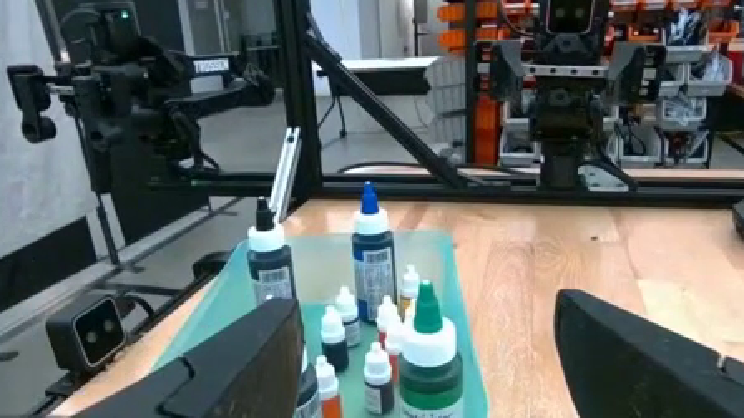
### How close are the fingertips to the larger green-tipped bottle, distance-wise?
16.1 centimetres

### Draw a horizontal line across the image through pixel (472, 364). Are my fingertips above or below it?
above

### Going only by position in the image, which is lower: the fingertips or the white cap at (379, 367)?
the white cap at (379, 367)

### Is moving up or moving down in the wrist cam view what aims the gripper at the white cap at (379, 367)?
down

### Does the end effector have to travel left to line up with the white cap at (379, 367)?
yes

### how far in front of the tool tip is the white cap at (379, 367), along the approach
20.0 centimetres

